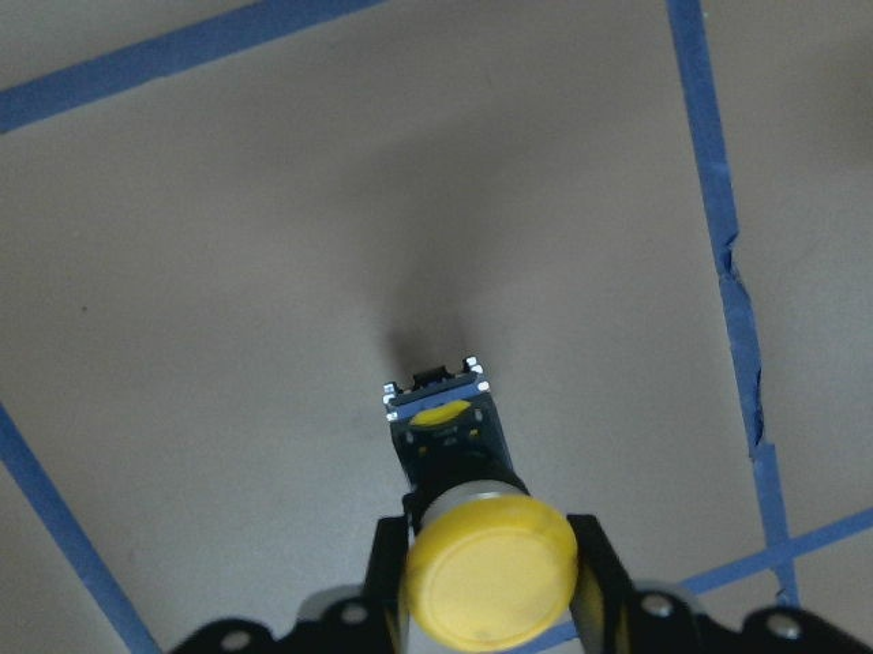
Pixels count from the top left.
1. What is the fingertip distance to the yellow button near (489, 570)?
0.024m.
